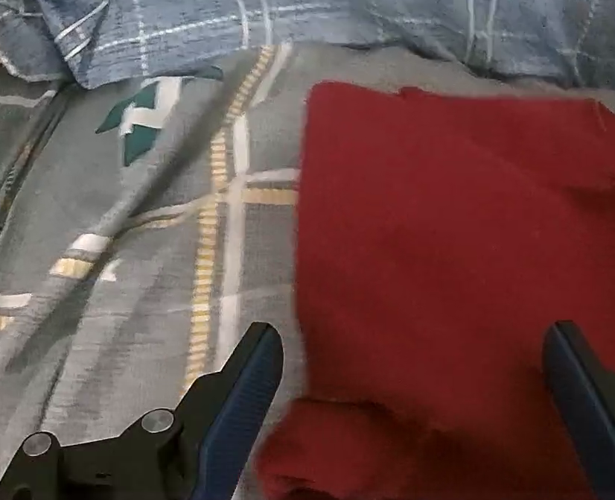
How far from the camera would you say the point at (x=434, y=225) is? Answer in inches. -> Approx. 5.5 inches.
what depth is the point at (x=368, y=321) at
Answer in inches. -> Approx. 4.9 inches.
From the camera's point of view, which is nearer: the point at (x=549, y=348) or the point at (x=428, y=270)? -> The point at (x=549, y=348).
Can you tell me whether the point at (x=350, y=415) or the point at (x=126, y=159) is closer to the camera? -> The point at (x=350, y=415).
Distance of the point at (x=21, y=298) from the lens? Answer in inches. -> Approx. 6.5 inches.
What is the true 3D distance from the point at (x=434, y=225) to the point at (x=350, y=415)? Answer in inches. -> Approx. 2.5 inches.
What's the distance between the point at (x=368, y=321) and the point at (x=21, y=298)? Answer in inches. -> Approx. 5.5 inches.
